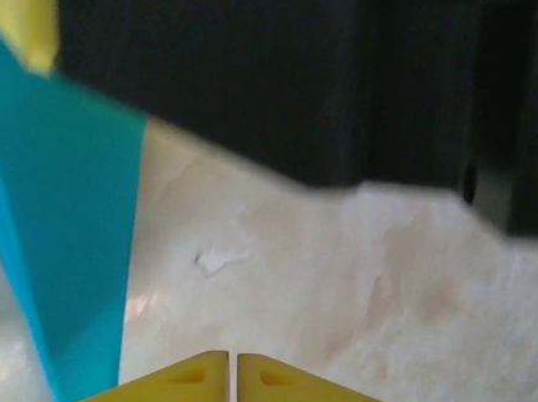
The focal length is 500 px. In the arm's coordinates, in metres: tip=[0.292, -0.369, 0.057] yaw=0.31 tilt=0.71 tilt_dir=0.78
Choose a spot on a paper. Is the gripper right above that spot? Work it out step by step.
Paper: at (57, 218)
Going straight down, the gripper lands at: (136, 310)
Error right in the image: about -0.019 m
Error up in the image: about 0.026 m
Image right, in the arm's axes = (cos(yaw), sin(yaw)) = (cos(0.31), sin(0.31)) = (0.952, 0.305)
Image up, in the arm's axes = (-sin(yaw), cos(yaw)) = (-0.305, 0.952)
Move = error right * image right + error up * image up = -0.019 * (0.952, 0.305) + 0.026 * (-0.305, 0.952) = (-0.026, 0.019) m
Goal = tip + move = (0.292, -0.369) + (-0.026, 0.019) = (0.266, -0.350) m
Length of the move = sqrt((-0.026)^2 + 0.019^2) = 0.032 m
Lined up (within 0.02 m)? 0.032 >= 0.02, so no
